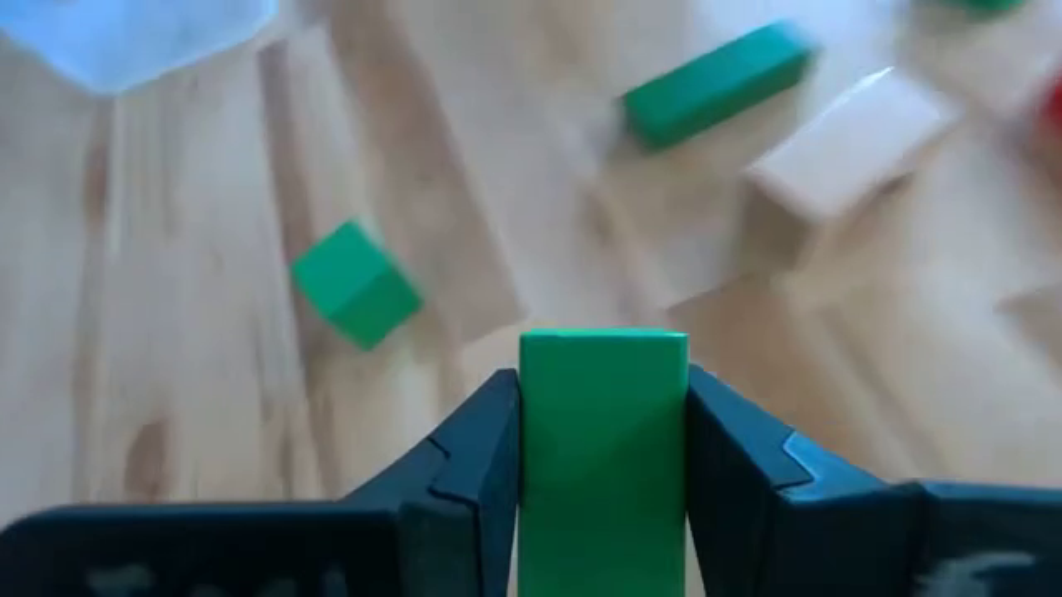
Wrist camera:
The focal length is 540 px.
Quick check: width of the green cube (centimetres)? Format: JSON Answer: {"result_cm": 4.1}
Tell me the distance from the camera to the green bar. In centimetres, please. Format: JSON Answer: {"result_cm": 21.3}
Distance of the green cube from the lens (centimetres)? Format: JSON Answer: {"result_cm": 18.4}
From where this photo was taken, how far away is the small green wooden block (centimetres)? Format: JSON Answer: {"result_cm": 9.1}
